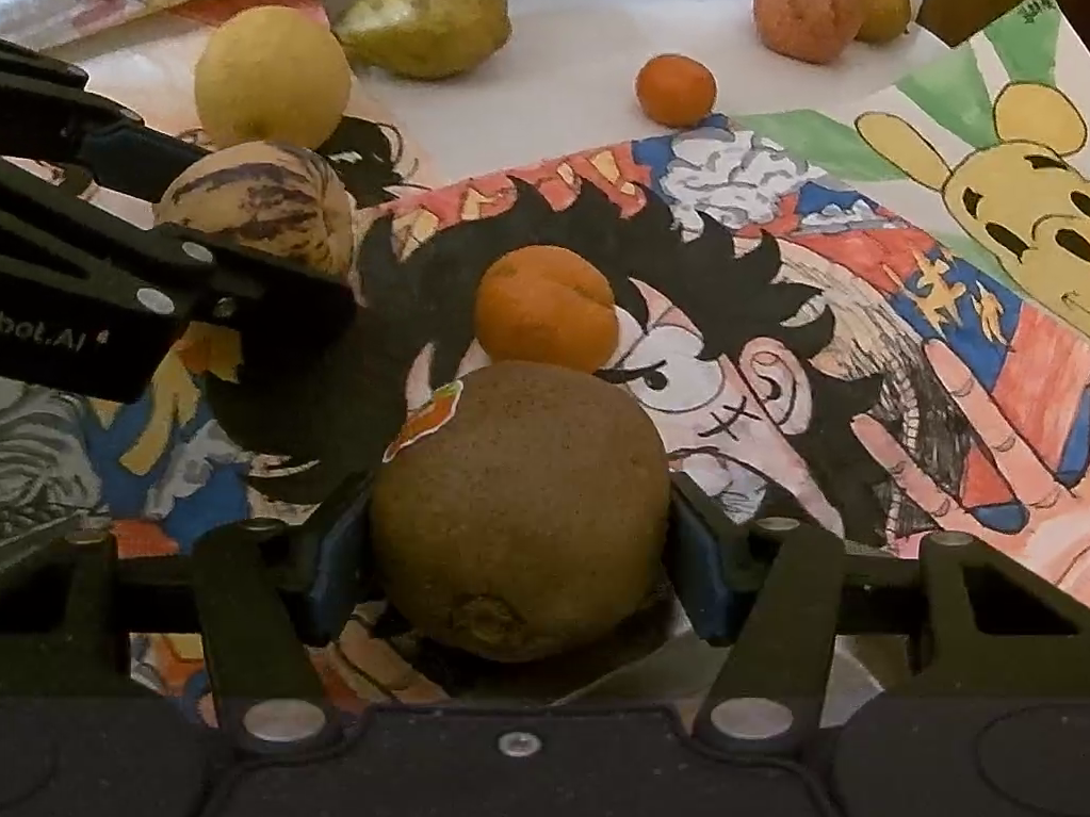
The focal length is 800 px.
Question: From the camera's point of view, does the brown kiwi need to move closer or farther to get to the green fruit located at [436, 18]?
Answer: Farther

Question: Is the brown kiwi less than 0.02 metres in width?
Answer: No

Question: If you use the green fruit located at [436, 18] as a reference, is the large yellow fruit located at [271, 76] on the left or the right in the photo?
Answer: Left

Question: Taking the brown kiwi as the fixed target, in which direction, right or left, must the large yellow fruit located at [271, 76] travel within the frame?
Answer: Right

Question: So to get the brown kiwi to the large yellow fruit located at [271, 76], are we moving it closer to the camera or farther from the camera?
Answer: Farther

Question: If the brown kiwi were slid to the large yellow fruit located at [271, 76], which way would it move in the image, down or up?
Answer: Up

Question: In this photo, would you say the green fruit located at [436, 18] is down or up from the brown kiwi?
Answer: Up

